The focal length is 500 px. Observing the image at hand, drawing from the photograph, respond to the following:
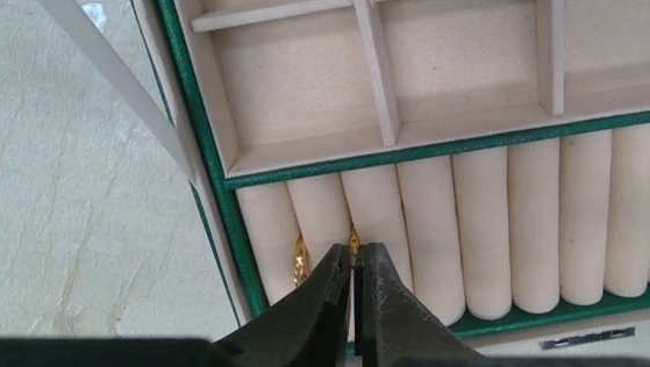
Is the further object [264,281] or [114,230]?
[114,230]

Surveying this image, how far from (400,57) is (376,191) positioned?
0.130 ft

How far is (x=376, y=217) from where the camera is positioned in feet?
0.49

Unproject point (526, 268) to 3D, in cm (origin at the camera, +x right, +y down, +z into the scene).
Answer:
(6.5, 2.8, 15.5)

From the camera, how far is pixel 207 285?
23.0 centimetres

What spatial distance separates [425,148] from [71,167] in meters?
0.15

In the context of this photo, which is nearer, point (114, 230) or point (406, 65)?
point (406, 65)

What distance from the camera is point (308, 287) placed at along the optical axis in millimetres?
108

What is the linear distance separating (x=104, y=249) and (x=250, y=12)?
14.1cm

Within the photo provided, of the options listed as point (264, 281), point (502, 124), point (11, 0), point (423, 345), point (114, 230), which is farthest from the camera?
point (114, 230)

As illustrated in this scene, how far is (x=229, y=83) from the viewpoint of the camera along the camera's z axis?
15.0 cm

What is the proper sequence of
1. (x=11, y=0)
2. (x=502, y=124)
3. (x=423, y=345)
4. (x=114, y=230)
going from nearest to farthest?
(x=423, y=345) < (x=502, y=124) < (x=11, y=0) < (x=114, y=230)

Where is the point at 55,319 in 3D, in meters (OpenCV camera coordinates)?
(-0.120, 0.061, 0.242)

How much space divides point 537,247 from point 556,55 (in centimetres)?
6.1

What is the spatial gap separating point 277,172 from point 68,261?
0.440 feet

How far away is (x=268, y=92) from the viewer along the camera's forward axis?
15.1 centimetres

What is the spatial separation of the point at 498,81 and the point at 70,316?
0.695 feet

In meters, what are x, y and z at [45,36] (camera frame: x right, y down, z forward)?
(-0.099, -0.053, 0.190)

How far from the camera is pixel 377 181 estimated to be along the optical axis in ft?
0.47

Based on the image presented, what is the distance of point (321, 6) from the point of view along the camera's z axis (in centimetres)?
12.6

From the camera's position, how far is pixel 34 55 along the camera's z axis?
0.19 meters

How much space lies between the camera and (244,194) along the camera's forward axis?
0.15 metres

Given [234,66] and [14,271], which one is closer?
[234,66]
